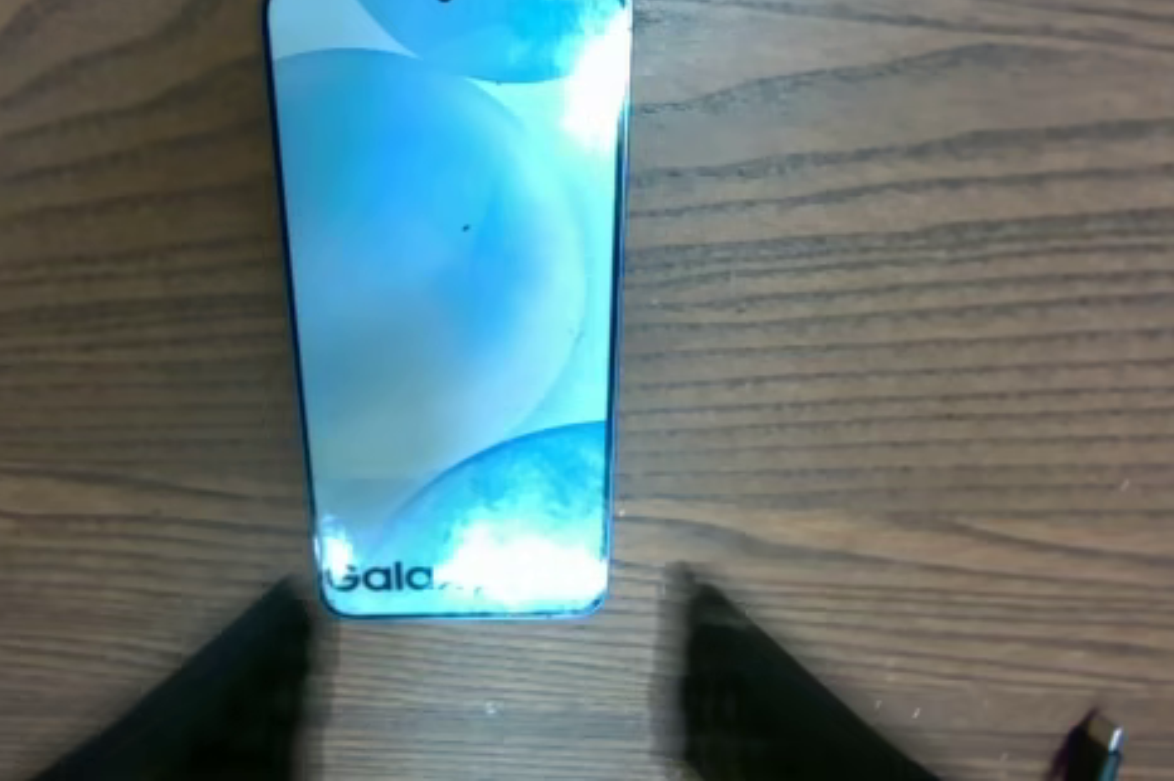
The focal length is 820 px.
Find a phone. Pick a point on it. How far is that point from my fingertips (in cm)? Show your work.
Where the fingertips would meet: pixel (498, 618), depth ≈ 9.5 cm
Phone: pixel (449, 66), depth ≈ 16.6 cm
Forward = object depth - fingertip depth = 16.6 - 9.5 = 7.1 cm
Right of the fingertips ≈ -1.1 cm
Down from the fingertips ≈ -8.7 cm
Straight-line distance = sqrt(forward^2 + right^2 + down^2) = sqrt(7.1^2 + (-1.1)^2 + (-8.7)^2) = 11.3 cm
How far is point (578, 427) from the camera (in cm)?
19.5
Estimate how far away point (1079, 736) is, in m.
0.246
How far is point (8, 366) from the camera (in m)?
0.195
